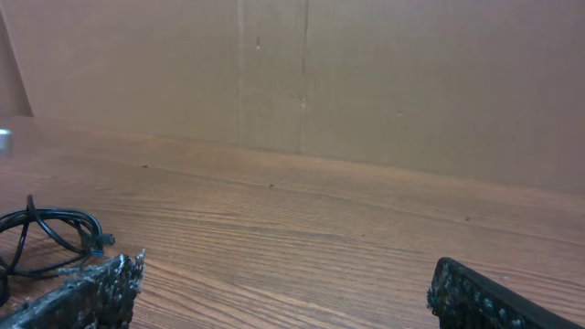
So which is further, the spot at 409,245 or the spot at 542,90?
spot at 542,90
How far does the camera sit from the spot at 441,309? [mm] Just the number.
89
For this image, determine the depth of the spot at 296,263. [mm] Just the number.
353
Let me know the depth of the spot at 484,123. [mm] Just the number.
518
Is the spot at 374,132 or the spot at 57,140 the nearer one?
spot at 374,132
